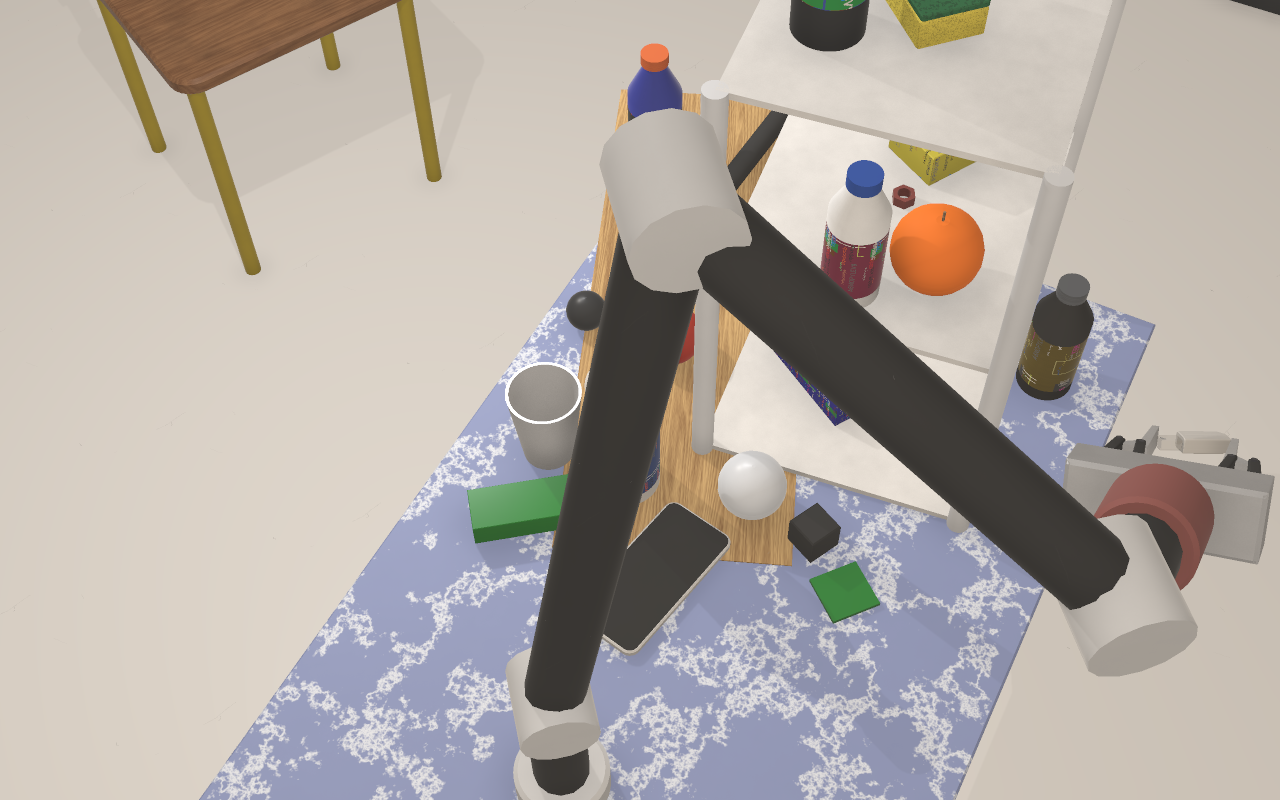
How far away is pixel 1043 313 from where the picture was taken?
1.52m

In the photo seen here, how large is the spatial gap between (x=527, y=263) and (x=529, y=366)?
1295 mm

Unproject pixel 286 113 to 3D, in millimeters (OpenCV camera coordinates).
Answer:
(-685, -555, 3018)

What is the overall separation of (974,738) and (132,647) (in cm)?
143.6

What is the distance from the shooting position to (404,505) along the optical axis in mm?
2490

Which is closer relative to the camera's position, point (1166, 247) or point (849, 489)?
point (849, 489)

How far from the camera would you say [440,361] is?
8.723 feet

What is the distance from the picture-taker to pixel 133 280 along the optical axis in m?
2.77

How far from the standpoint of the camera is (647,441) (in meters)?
0.93

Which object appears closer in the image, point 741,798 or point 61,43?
point 741,798

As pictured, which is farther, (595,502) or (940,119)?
(940,119)

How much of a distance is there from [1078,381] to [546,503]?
0.57 m

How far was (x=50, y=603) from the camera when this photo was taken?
2.39 metres

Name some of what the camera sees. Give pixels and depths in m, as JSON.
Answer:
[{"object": "cup", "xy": [543, 403], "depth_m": 1.553}, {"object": "cube", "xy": [813, 532], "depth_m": 1.468}]

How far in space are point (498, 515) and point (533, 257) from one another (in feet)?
4.44

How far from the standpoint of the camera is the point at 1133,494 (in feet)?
3.09

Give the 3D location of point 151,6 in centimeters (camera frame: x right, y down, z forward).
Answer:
(-78.7, -63.4, 250.9)

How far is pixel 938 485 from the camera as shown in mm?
837
